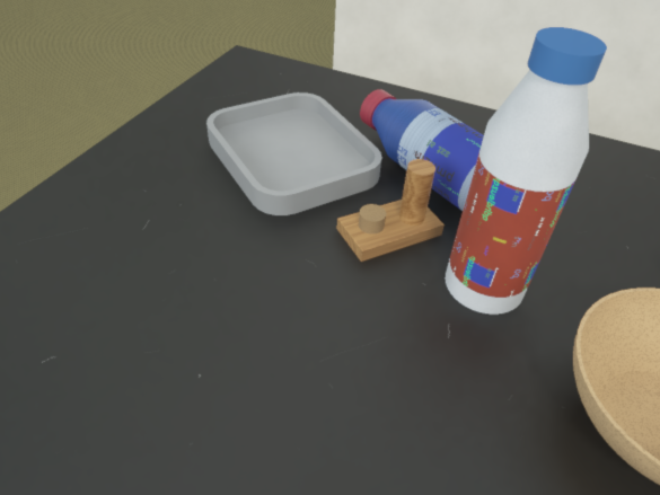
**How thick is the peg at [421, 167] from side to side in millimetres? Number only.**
17

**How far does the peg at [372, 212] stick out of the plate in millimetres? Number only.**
11

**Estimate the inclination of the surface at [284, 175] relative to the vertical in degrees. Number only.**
90

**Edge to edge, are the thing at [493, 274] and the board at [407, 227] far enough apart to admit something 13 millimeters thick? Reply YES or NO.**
YES

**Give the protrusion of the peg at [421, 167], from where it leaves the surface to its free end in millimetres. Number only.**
42

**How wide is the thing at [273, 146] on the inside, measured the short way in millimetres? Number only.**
94

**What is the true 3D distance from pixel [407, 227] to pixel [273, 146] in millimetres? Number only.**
137

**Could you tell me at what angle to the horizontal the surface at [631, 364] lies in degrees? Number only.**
42

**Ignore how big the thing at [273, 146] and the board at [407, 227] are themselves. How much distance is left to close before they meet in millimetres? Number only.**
27

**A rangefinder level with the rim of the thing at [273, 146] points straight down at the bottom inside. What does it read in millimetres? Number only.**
13

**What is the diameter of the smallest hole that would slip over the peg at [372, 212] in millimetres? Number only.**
17

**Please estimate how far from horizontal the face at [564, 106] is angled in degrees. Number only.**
69

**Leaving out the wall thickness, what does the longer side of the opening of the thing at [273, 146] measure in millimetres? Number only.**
115

